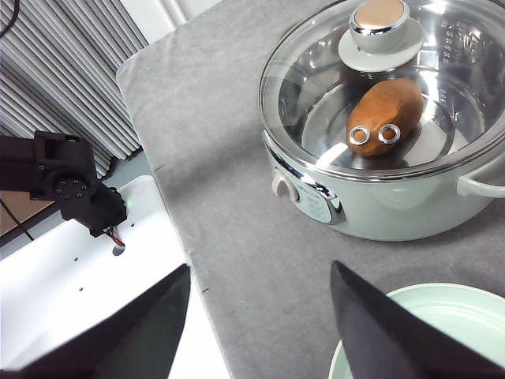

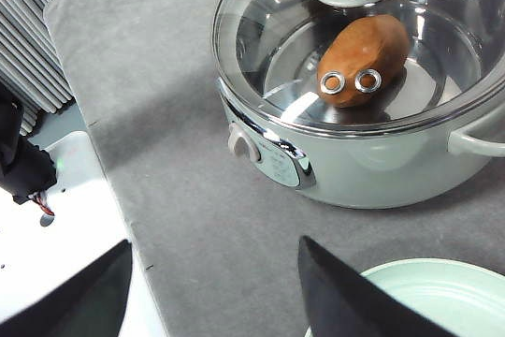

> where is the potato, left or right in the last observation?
right
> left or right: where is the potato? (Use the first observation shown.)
right
